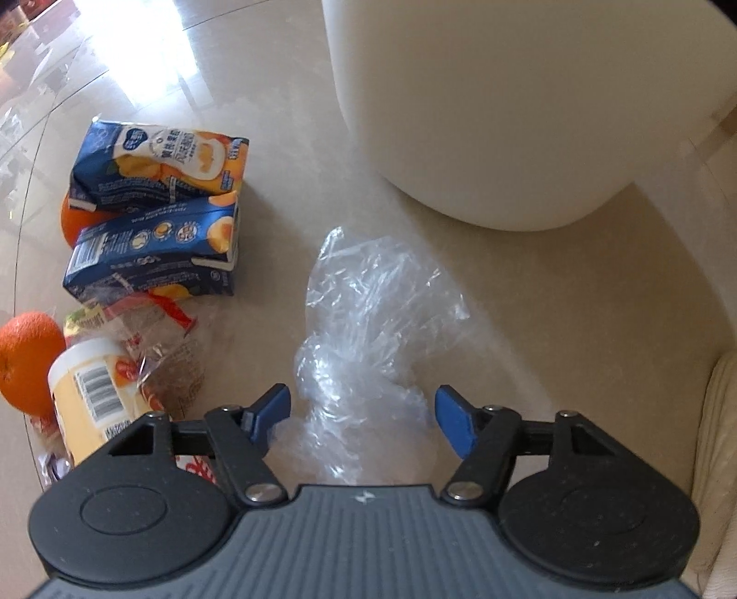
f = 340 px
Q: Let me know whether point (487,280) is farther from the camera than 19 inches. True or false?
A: False.
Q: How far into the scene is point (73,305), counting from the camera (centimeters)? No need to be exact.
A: 19 centimeters.
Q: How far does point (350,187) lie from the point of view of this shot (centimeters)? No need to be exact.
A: 22 centimeters.
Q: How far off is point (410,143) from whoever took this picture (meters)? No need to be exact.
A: 0.14 meters.
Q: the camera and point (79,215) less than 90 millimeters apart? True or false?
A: False.
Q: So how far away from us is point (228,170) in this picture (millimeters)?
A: 178 millimeters.
